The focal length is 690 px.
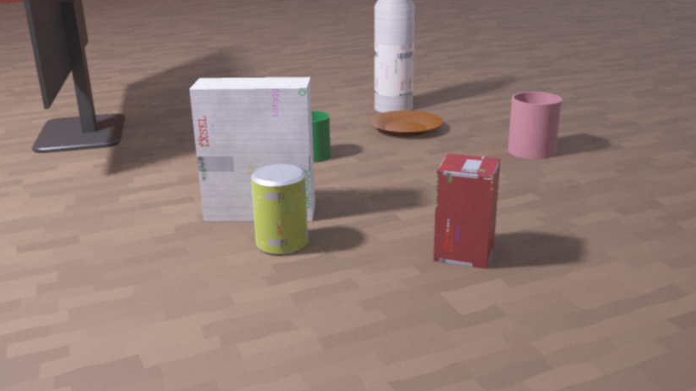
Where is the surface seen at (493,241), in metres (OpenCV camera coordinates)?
(0.199, 0.064, 0.953)

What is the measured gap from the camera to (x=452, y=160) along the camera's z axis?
917mm

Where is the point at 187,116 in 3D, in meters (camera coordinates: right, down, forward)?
(-0.369, -0.183, 1.584)

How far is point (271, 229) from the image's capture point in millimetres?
938

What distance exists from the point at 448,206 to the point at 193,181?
20.21 inches

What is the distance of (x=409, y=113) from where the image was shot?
4.982ft

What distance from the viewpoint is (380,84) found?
1562mm

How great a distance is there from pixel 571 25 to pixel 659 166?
1.498 m

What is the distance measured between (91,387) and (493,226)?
0.532 meters

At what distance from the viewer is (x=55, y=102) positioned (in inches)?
67.38

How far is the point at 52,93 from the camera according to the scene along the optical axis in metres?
1.181

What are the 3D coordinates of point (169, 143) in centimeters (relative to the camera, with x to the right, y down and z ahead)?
(-36.4, -10.7, 140.7)

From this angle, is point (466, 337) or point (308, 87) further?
point (308, 87)

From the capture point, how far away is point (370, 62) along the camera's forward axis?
2.067m

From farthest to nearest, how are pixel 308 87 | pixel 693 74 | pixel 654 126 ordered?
pixel 693 74 > pixel 654 126 > pixel 308 87

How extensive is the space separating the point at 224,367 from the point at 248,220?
0.359m

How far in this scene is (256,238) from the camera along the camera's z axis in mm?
967

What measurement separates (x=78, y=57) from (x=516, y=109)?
0.870m

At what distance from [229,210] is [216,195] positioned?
30 mm

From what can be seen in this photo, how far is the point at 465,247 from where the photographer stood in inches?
35.89

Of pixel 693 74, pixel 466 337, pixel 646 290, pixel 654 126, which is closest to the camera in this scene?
pixel 466 337

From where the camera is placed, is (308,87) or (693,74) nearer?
(308,87)
